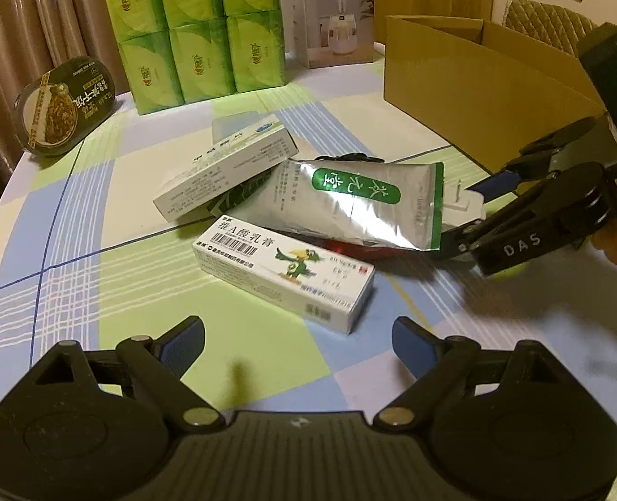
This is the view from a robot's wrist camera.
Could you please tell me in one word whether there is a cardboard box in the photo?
Yes
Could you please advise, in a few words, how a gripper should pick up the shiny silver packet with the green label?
Pinch an edge gently.
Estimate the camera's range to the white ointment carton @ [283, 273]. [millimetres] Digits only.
211
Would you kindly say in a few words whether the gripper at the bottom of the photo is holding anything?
No, its jaws are empty.
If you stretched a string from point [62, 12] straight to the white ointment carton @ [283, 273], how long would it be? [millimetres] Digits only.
1394
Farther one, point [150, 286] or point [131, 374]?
point [150, 286]
